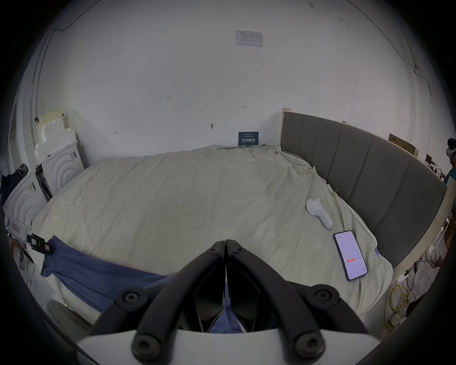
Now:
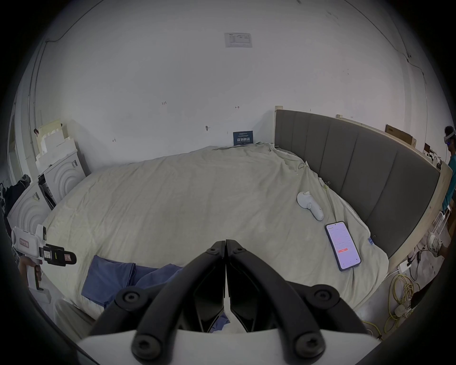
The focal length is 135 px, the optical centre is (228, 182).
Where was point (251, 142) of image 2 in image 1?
[256, 143]
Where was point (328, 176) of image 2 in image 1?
[336, 183]
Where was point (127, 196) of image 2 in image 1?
[125, 192]
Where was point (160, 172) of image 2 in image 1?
[162, 169]
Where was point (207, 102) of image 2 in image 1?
[214, 100]
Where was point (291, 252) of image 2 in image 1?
[300, 261]
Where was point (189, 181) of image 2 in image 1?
[193, 181]
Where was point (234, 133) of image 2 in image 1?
[240, 133]
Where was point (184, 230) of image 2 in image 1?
[187, 234]
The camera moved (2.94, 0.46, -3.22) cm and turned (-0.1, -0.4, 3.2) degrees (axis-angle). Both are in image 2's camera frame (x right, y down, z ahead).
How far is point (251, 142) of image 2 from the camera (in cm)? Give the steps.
Same point in image 1: (256, 143)
Lens distortion: small
With the camera's turn undone = (256, 143) rotated by (0.1, 0.4, -3.2) degrees = (255, 141)
Shift in x = 255 − 251 = 4 px, too small to triangulate
Estimated depth ≈ 118.2 cm
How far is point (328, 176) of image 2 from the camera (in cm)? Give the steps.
Same point in image 1: (336, 183)
Lens distortion: too large to triangulate
Estimated depth ≈ 47.8 cm
